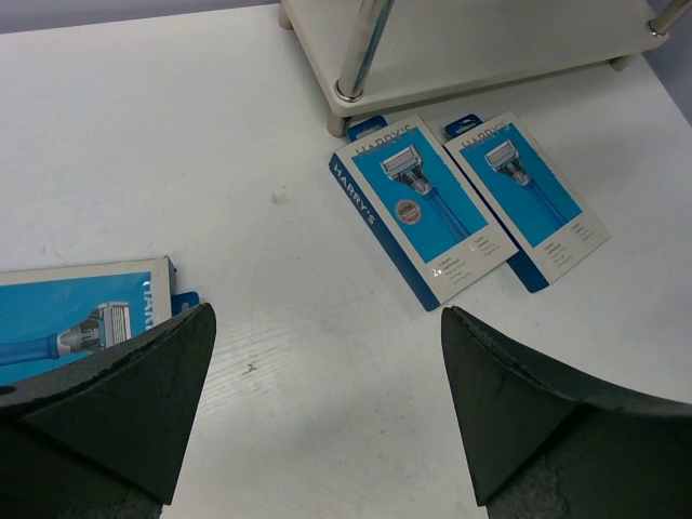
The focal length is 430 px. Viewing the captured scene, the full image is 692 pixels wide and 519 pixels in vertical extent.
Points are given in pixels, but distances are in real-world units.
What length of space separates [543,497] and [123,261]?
1.293 ft

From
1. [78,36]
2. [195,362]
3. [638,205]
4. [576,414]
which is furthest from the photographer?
[638,205]

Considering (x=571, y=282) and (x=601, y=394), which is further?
(x=571, y=282)

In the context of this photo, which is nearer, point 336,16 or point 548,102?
point 336,16

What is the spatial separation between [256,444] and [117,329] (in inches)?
5.91

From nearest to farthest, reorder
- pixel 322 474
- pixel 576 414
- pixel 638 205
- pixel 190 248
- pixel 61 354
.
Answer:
1. pixel 576 414
2. pixel 61 354
3. pixel 322 474
4. pixel 190 248
5. pixel 638 205

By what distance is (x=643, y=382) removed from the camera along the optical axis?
46.2 cm

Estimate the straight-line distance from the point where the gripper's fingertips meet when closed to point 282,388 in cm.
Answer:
25.6

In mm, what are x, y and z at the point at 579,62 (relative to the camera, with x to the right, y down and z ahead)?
(293, -252, 524)

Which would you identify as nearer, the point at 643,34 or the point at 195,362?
the point at 195,362

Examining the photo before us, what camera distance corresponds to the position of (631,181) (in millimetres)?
555

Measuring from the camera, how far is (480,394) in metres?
0.109

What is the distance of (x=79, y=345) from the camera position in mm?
329

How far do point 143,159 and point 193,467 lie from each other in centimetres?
29.3

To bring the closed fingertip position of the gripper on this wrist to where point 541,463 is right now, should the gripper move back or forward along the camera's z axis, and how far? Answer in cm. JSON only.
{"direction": "back", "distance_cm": 7.2}

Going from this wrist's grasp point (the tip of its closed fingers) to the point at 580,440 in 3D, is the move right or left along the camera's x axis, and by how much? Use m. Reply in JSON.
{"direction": "right", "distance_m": 0.041}

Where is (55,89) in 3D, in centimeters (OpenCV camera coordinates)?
(-29.3, -17.8, 42.7)

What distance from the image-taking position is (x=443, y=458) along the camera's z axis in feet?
1.284

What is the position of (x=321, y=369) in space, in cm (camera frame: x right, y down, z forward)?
(-2.0, 9.7, 39.4)

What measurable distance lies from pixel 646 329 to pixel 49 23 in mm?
739

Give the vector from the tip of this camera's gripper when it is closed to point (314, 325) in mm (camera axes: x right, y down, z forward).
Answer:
(-23, 42, 257)

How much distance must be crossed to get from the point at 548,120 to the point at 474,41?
0.512 feet

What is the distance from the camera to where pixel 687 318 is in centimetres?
50.2

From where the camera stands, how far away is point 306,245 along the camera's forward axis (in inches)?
16.94

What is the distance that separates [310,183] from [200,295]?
0.535 feet

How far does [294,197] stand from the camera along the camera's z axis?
0.445m

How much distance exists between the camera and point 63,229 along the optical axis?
38.5 centimetres
